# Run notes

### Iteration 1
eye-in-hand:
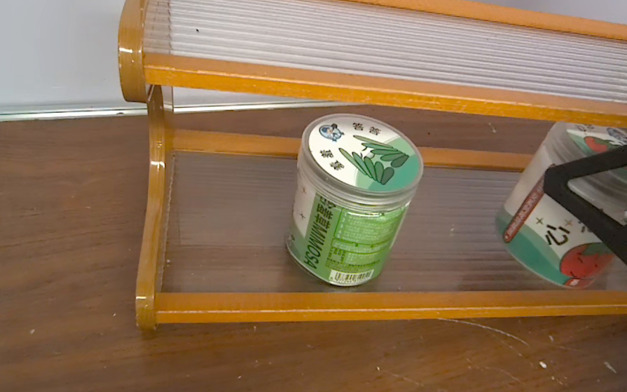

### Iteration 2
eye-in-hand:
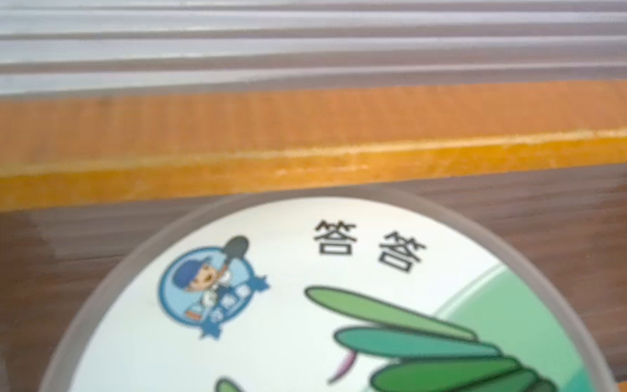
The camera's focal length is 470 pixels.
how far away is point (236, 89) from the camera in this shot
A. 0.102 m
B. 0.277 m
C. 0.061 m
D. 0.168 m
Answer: A.
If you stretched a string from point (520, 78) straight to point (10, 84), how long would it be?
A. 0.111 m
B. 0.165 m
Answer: A.
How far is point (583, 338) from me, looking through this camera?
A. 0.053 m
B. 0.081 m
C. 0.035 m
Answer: B.
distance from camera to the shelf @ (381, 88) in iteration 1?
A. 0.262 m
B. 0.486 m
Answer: A.
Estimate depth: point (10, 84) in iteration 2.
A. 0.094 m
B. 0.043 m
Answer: A.
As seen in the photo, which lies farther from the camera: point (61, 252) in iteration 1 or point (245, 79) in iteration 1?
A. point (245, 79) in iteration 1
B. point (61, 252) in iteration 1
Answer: B.
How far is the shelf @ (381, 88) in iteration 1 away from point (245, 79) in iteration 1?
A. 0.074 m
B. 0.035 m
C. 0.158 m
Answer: A.
